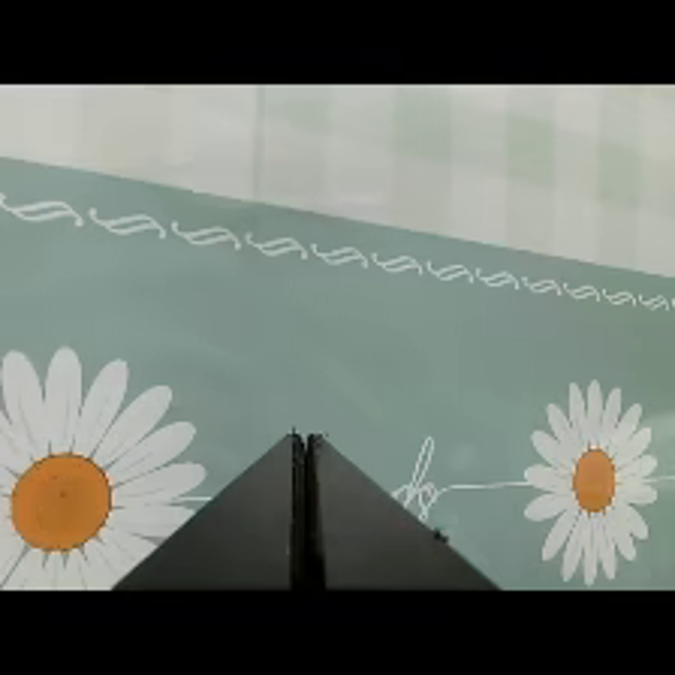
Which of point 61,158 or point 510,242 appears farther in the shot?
point 510,242

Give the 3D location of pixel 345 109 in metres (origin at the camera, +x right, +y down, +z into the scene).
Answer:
(0.015, -0.117, 0.354)

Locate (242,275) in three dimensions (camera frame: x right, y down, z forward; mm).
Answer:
(-32, -33, 325)

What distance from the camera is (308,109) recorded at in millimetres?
344

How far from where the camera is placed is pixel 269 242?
1.093 feet

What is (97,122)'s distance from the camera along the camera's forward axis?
0.29 m

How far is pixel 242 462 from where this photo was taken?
32.2 cm

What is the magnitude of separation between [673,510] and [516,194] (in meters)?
0.24

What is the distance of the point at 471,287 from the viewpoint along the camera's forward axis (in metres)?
0.39

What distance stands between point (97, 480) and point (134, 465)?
16mm

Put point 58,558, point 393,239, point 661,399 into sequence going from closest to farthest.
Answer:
point 58,558 → point 393,239 → point 661,399

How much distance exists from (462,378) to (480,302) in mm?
43

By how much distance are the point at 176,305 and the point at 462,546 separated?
0.662 ft

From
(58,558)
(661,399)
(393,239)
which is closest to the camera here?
(58,558)

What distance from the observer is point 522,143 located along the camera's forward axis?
16.35 inches

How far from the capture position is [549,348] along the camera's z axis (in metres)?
0.42

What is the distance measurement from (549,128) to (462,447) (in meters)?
0.20

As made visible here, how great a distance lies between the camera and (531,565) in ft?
1.35

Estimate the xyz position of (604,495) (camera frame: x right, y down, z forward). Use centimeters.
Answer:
(17.8, 9.0, 44.4)

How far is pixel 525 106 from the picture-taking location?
0.42 meters

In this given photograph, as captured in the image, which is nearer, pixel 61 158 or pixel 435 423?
pixel 61 158

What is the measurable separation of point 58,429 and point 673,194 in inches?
16.40

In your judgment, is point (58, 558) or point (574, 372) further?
point (574, 372)
